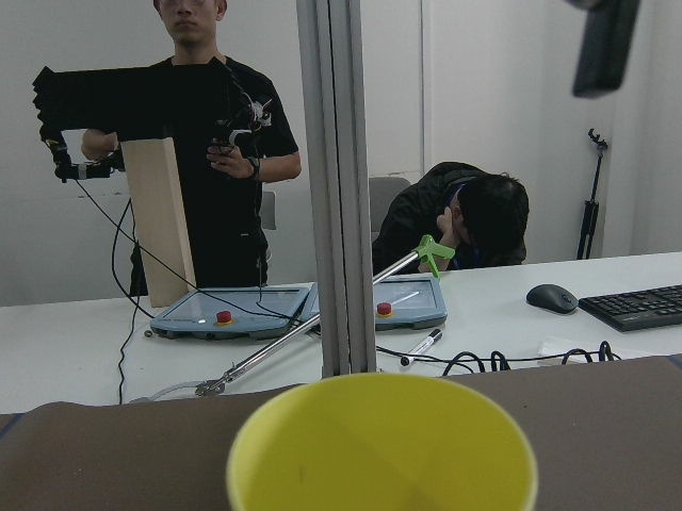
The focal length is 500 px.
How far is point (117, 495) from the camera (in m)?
0.453
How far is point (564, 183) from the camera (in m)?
2.585
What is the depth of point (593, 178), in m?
2.585
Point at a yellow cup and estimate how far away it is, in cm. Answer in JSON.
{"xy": [377, 442], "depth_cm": 16.1}
